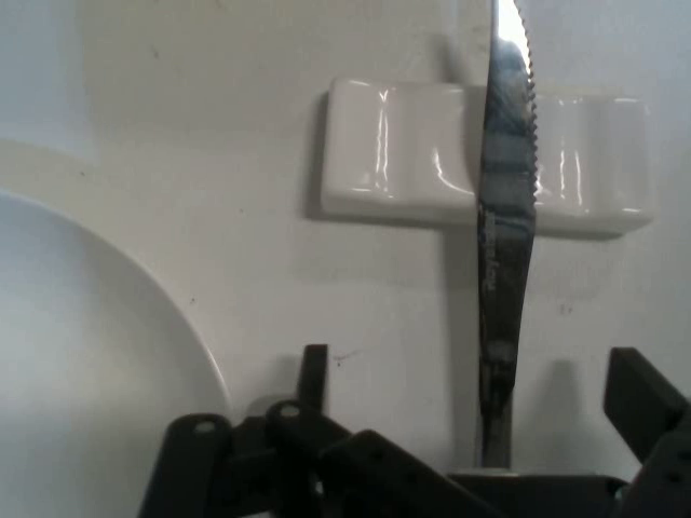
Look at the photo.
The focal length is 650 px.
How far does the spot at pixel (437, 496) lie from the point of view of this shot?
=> 9.8 cm
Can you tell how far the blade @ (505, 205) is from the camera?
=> 19.4 cm
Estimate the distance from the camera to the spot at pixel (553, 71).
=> 22.5 cm
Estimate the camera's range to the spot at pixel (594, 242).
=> 21.7 cm
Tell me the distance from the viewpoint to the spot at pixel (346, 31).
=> 22.3 cm
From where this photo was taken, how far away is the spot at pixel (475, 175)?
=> 20.4 cm
